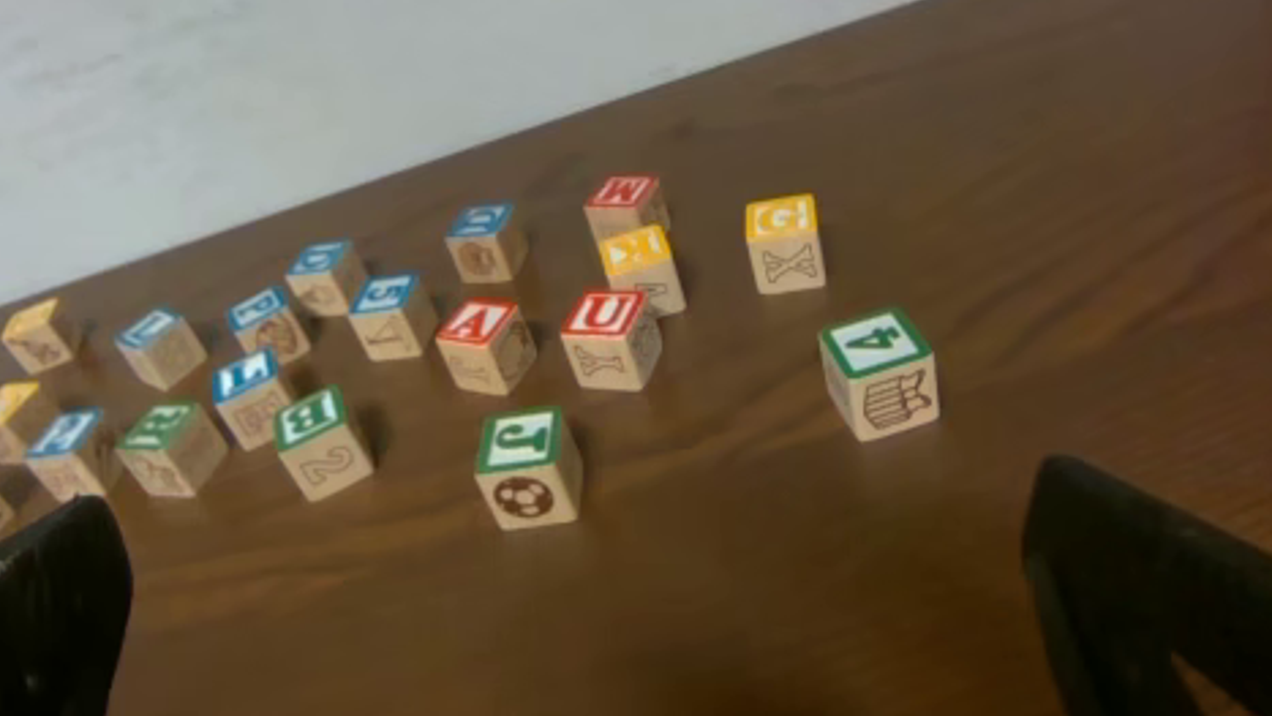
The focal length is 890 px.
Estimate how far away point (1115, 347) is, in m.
0.310
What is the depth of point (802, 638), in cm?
25.8
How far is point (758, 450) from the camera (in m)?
0.322
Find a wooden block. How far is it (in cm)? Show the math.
Position in the image: (527, 458)
Edges: (522, 412), (536, 525)
Size in the image = √((536 - 522)² + (525 - 412)²) = 114 px
Physical size ≈ 4.1 cm
Depth = focal length × physical size / size in the image = 890 × 4.1 / 114 = 32.0 cm
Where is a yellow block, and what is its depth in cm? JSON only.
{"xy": [783, 216], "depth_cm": 38.8}
